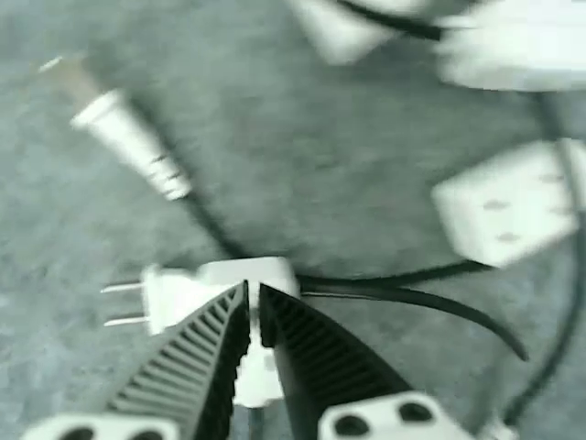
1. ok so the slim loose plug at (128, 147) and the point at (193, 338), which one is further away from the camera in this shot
The slim loose plug at (128, 147)
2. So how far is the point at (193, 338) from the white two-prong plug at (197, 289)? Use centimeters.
~4.3 centimetres
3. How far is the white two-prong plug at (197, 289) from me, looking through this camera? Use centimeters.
~13.6 centimetres
